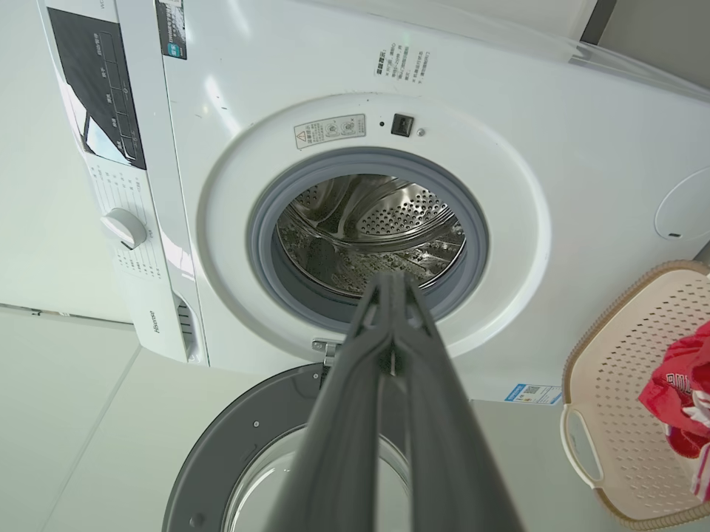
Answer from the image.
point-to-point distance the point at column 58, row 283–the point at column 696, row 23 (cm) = 185.5
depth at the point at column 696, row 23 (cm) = 53.7
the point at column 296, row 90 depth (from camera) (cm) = 37.2
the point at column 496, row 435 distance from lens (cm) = 104.9
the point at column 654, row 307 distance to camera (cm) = 45.4
